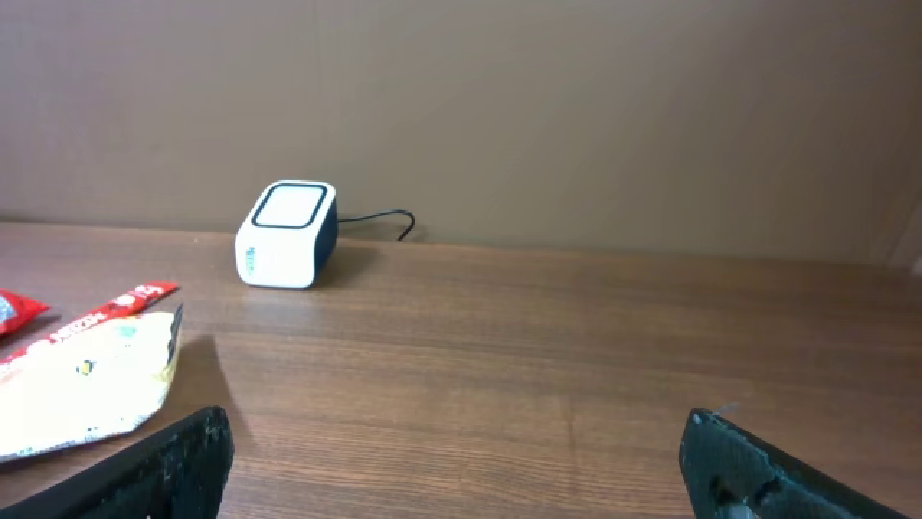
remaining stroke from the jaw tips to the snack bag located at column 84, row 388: 17.2 centimetres
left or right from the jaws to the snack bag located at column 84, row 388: left
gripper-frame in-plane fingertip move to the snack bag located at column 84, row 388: 25.0 centimetres to the left / 13.7 centimetres down
